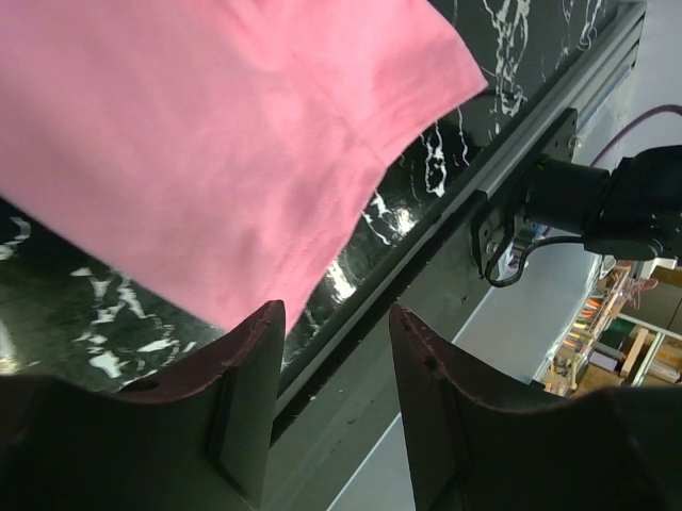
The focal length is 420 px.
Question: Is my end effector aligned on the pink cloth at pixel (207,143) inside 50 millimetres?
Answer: no

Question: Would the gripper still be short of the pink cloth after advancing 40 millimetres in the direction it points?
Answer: yes

